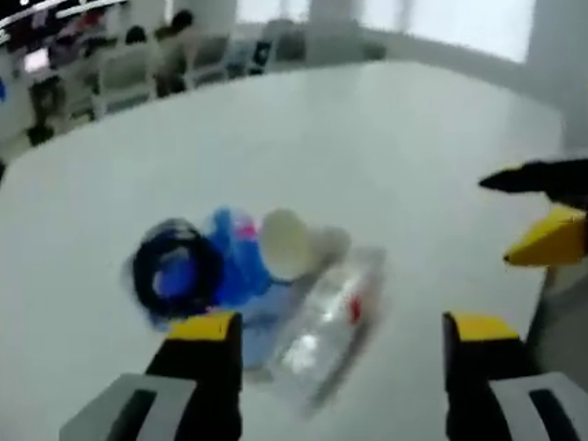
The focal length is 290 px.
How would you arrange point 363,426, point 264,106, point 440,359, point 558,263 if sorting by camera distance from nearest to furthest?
1. point 558,263
2. point 363,426
3. point 440,359
4. point 264,106

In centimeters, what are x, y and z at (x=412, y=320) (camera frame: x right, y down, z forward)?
(11.9, 10.6, 27.2)

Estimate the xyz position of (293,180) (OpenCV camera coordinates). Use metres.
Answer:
(-0.002, -0.067, 0.488)

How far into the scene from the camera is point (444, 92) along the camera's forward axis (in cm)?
104.0

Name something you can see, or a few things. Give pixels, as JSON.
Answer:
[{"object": "bottle", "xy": [329, 323]}]

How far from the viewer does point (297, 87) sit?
0.984m

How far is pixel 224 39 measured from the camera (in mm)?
2334

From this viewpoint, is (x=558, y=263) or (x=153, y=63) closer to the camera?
(x=558, y=263)

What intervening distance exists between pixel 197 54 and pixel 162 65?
13.31 inches

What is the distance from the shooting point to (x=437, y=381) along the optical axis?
0.217 m

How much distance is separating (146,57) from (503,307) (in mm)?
2505

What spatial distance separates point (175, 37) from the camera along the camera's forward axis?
204.8 cm

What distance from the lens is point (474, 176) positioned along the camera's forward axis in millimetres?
490

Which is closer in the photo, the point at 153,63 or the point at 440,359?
the point at 440,359

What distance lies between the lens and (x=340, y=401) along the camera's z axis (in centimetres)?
21.5

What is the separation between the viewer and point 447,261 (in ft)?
1.086

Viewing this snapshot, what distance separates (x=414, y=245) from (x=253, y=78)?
104.0cm

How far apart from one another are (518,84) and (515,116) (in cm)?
123.1
